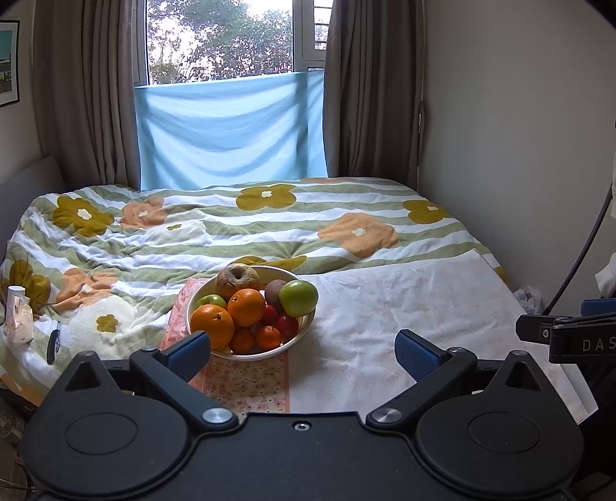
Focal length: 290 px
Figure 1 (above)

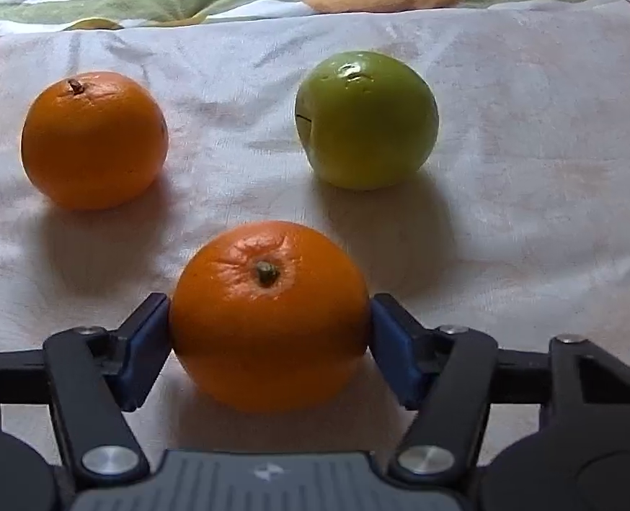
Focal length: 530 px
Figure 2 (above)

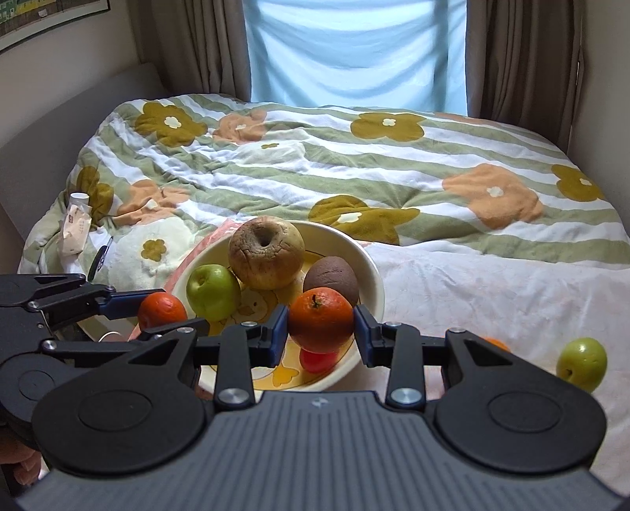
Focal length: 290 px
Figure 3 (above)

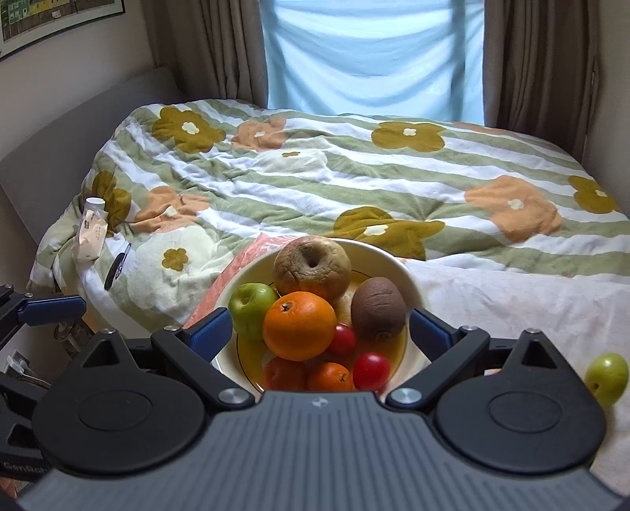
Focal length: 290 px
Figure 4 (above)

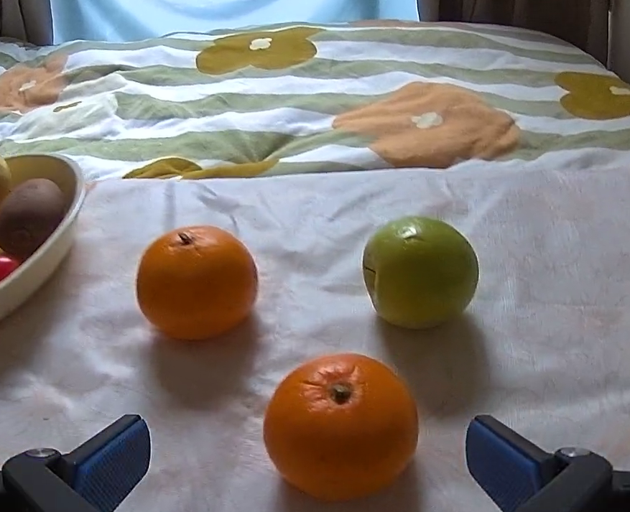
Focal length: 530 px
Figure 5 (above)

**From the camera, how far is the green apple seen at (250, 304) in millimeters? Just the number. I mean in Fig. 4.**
244

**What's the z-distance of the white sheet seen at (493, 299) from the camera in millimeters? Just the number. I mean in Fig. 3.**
255

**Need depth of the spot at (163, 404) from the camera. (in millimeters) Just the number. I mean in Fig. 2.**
160

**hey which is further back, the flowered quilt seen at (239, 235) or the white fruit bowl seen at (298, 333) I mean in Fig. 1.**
flowered quilt

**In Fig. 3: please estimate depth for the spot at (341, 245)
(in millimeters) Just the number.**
293

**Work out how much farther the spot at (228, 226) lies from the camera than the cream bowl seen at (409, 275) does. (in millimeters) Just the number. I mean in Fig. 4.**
477

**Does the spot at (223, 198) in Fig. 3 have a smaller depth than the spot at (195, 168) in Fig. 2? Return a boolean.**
False

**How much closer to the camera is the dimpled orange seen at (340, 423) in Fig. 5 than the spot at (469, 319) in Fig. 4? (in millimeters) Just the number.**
82

